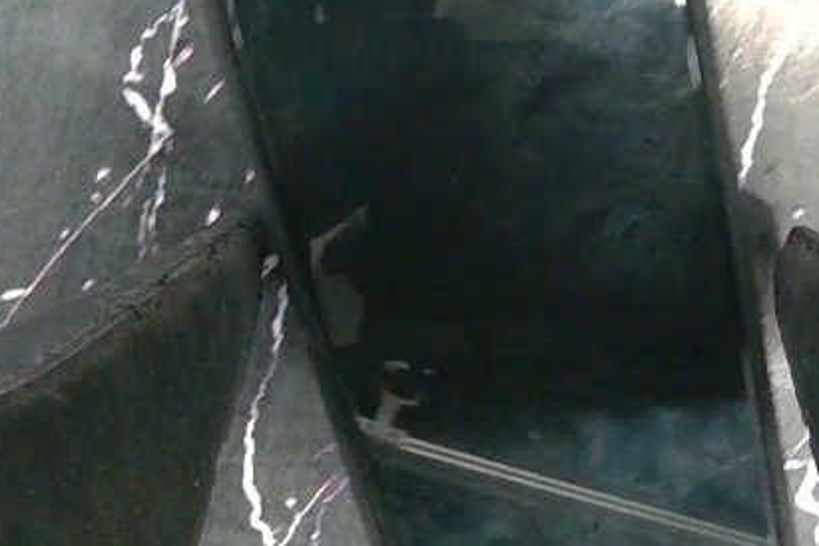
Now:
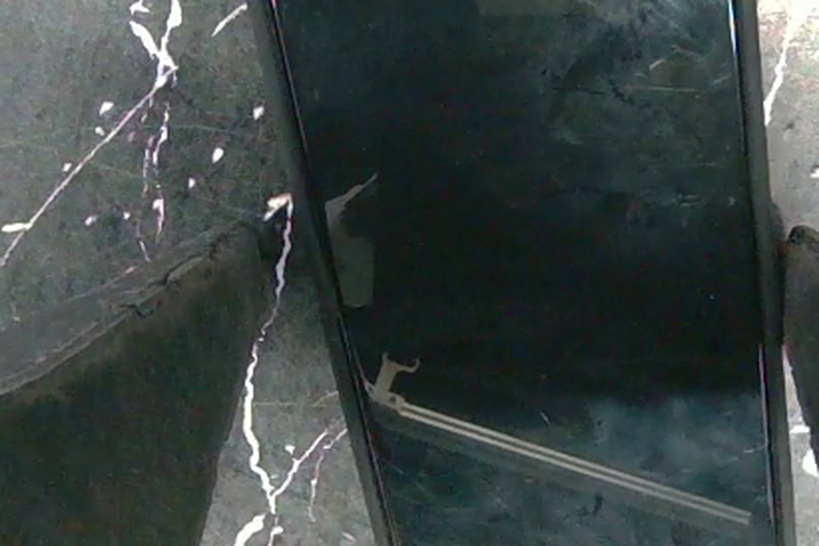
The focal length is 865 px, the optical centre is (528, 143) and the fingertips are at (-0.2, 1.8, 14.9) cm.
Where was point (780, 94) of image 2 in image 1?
[759, 139]
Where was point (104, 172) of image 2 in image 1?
[101, 237]
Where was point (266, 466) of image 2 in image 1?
[268, 520]
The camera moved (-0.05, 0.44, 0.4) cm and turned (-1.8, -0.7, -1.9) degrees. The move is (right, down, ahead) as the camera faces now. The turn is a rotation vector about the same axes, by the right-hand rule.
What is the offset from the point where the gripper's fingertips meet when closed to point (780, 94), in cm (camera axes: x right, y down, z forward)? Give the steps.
In image 1: (759, 139)
Lens distortion: small
Without the rotation = (759, 139) rotated by (1.8, 0.7, 1.9) degrees = (771, 120)
Disparity in y = 120 - 94 = 26 px
Pixels from centre = 120 - 143 = -23 px
Depth = (focal length * move down - pixels from centre * move ahead) / disparity = (865 * 0.44 - (-23) * 0.4) / 26 = (380.6 - (-9.2)) / 26 = 389.8 / 26 = 15.0 cm
Right of the camera = (x - centre x) * depth / focal length = (780 - 528) * 15.0 / 865 = 4.4 cm
Down from the camera = (y - centre y) * depth / focal length = (94 - 143) * 15.0 / 865 = -0.8 cm
From the fingertips = (right, down, depth) - fingertips = (4.4, -0.8, 15.0) - (-0.2, 1.8, 14.9) = (4.6, -2.6, 0.1) cm
Between the fingers? no
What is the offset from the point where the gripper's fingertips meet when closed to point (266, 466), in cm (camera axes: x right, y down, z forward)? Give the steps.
In image 1: (268, 520)
Lens distortion: small, but the parallax is too slight for a reliable depth
Depth by eye ~ 16.3 cm
Right of the camera = (x - centre x) * depth / focal length = (266 - 528) * 16.3 / 865 = -4.9 cm
Down from the camera = (y - centre y) * depth / focal length = (466 - 143) * 16.3 / 865 = 6.1 cm
From the fingertips = (right, down, depth) - fingertips = (-4.9, 6.1, 16.3) - (-0.2, 1.8, 14.9) = (-4.7, 4.3, 1.4) cm
Between the fingers? no
